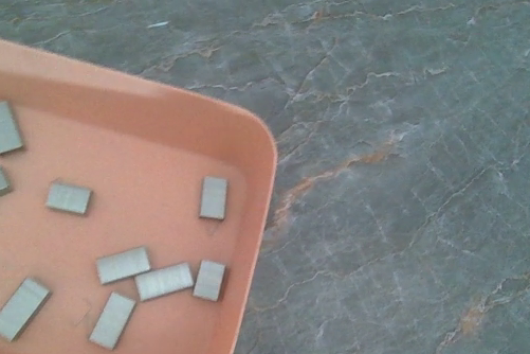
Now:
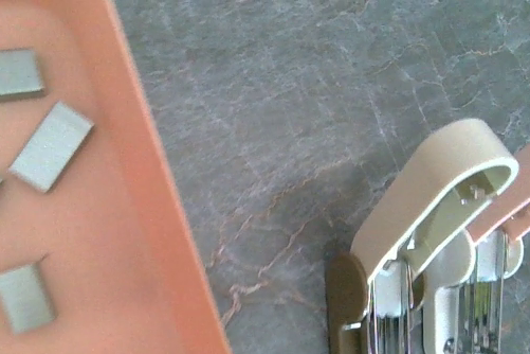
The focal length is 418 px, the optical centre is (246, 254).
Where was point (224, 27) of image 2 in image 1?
out of view
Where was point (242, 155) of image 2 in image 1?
out of view
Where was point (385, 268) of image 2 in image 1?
out of view
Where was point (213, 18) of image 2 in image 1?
out of view
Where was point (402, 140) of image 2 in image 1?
out of view
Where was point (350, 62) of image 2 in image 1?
out of view
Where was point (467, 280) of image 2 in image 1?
out of view
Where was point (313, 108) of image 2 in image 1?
out of view
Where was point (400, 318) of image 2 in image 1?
out of view
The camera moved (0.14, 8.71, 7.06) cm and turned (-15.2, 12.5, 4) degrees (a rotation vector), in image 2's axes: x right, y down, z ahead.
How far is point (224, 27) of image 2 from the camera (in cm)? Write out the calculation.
Match in image 1: out of view, so can't triangulate
Depth: about 14.4 cm
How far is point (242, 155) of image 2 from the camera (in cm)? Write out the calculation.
Match in image 1: out of view, so can't triangulate
Depth: about 14.9 cm
